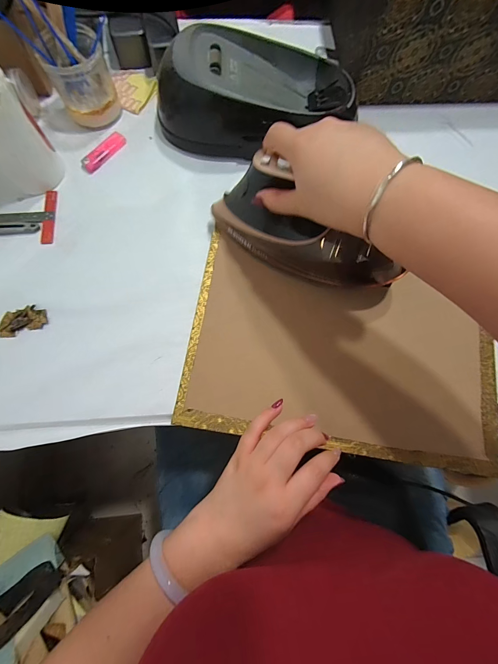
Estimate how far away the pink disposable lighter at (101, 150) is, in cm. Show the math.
Edge pixels: (83, 169), (122, 135)
Real span ≈ 7.8 cm
Span in the image = sqrt((122 - 83)^2 + (169 - 135)^2) = 52 px
Focal length ≈ 300 px
Depth = focal length * real span / span in the image = 300 * 7.8 / 52 = 45.0 cm
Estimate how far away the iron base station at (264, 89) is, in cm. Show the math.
Edge pixels: (157, 85), (357, 105)
Real span ≈ 28.9 cm
Span in the image = sqrt((357 - 157)^2 + (105 - 85)^2) = 201 px
Depth = focal length * real span / span in the image = 300 * 28.9 / 201 = 43.1 cm
